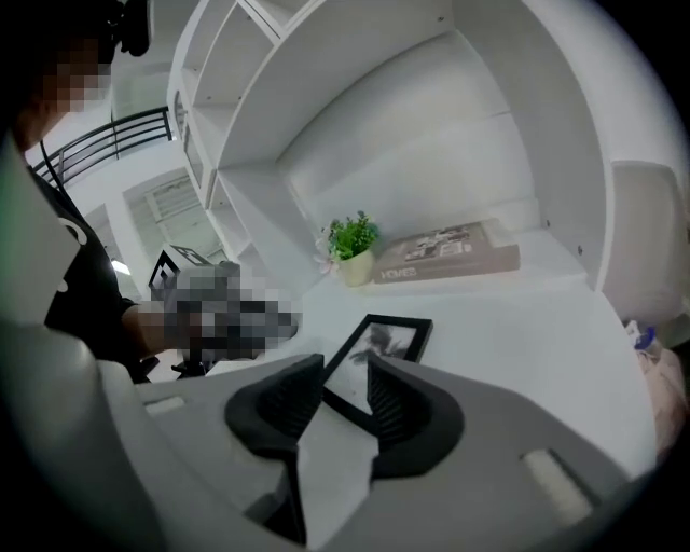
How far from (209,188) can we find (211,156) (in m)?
0.128

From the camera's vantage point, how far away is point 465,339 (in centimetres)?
16.9

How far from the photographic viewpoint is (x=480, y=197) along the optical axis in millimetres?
295

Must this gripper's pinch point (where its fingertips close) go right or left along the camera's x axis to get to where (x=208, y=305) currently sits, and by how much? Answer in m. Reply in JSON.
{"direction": "left", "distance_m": 0.142}

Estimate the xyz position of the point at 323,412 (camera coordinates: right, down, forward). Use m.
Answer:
(-0.026, 0.170, 0.166)

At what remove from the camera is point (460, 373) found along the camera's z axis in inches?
5.42

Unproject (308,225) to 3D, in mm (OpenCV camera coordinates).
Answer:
(-144, -199, 626)

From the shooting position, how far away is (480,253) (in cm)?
21.4

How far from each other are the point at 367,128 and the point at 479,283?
45.4 cm

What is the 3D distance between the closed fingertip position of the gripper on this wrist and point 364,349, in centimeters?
13.0

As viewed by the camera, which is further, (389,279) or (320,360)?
(389,279)

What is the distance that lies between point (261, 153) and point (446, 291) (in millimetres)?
667

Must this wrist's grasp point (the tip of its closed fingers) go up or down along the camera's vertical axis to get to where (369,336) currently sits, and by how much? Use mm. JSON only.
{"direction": "down", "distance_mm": 41}

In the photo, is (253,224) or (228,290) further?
(253,224)

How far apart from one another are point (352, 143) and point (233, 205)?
1.315 feet

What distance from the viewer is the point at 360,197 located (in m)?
0.472

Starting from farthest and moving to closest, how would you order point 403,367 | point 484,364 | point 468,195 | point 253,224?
1. point 253,224
2. point 468,195
3. point 484,364
4. point 403,367

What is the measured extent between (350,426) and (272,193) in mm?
652

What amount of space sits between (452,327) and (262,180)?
669mm

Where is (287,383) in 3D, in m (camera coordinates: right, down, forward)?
(-0.027, 0.050, 0.065)

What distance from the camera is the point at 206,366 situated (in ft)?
0.483

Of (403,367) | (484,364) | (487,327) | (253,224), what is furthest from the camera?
(253,224)

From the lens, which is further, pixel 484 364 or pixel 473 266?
pixel 473 266

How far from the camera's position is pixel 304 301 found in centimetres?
51.7

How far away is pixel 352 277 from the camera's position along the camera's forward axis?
0.427 metres

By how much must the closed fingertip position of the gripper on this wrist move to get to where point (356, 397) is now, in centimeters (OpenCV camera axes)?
(2.0, 8.5, 5.3)

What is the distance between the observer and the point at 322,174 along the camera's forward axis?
1.621 ft
